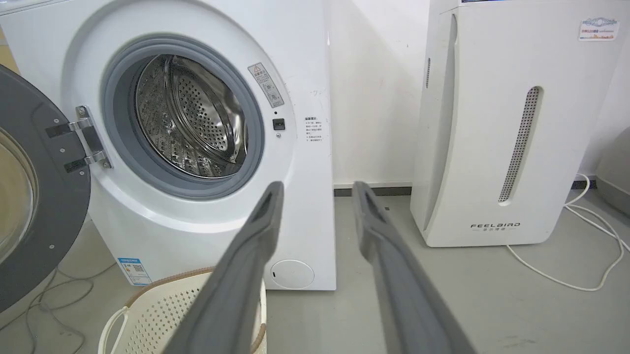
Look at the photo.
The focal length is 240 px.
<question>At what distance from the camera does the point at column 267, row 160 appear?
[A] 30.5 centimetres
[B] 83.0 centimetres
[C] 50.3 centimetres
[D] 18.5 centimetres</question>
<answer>C</answer>
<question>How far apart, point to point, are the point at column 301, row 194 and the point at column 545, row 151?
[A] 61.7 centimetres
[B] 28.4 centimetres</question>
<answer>A</answer>
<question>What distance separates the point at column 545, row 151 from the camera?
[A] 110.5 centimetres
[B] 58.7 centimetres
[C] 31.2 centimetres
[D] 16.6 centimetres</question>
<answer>B</answer>
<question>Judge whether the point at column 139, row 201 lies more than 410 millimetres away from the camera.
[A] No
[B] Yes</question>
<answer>B</answer>
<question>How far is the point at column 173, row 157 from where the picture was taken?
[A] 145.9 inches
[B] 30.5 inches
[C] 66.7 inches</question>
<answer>B</answer>
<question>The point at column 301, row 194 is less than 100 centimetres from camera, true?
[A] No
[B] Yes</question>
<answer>B</answer>
